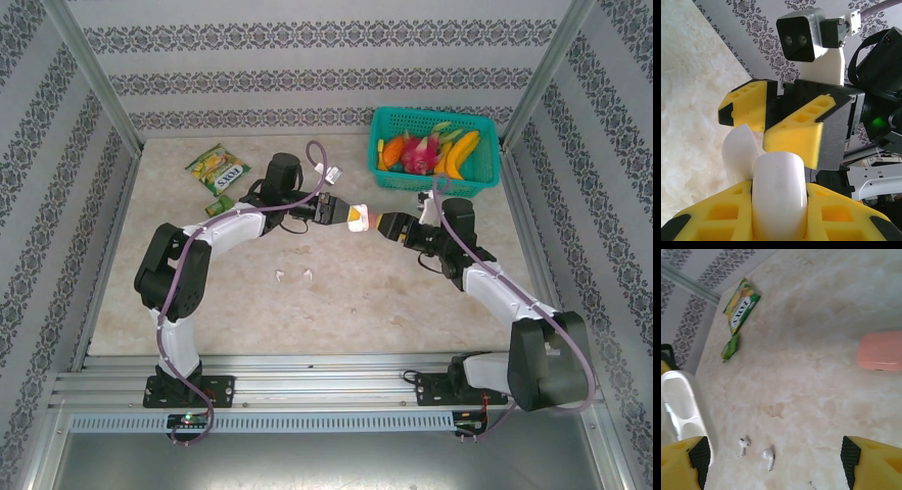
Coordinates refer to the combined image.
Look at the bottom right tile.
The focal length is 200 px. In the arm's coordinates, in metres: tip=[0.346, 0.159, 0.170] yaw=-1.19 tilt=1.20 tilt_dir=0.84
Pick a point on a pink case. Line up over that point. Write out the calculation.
Pink case: at (888, 351)
Going straight down, the gripper lands at: (901, 465)
Gap right in the picture ≈ 0.028 m (as if seen from straight overhead; perspective puts the point's pixel left of the landing spot)
Gap up in the picture ≈ 0.106 m
Picture right, in the arm's axes = (cos(yaw), sin(yaw)) = (cos(-1.19), sin(-1.19)) = (0.372, -0.928)
Picture up, in the arm's axes = (-sin(yaw), cos(yaw)) = (0.928, 0.372)
Move = gap right × picture right + gap up × picture up = 0.028 × (0.372, -0.928) + 0.106 × (0.928, 0.372) = (0.109, 0.013) m
Goal = tip + move = (0.346, 0.159) + (0.109, 0.013) = (0.455, 0.172) m
Distance to move = √(0.109² + 0.013²) = 0.110 m
Lined up already (within 0.02 m)? 0.110 ≥ 0.02, so no
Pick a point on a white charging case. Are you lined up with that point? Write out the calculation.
White charging case: at (664, 404)
Going straight down, the gripper lands at: (901, 465)
Gap right in the picture ≈ -0.056 m
Gap up in the picture ≈ 0.027 m
Picture right, in the arm's axes = (cos(yaw), sin(yaw)) = (cos(-1.19), sin(-1.19)) = (0.372, -0.928)
Picture up, in the arm's axes = (-sin(yaw), cos(yaw)) = (0.928, 0.372)
Move = gap right × picture right + gap up × picture up = -0.056 × (0.372, -0.928) + 0.027 × (0.928, 0.372) = (0.004, 0.062) m
Goal = tip + move = (0.346, 0.159) + (0.004, 0.062) = (0.350, 0.221) m
Distance to move = √(0.004² + 0.062²) = 0.062 m
Lined up (within 0.02 m)? 0.062 ≥ 0.02, so no
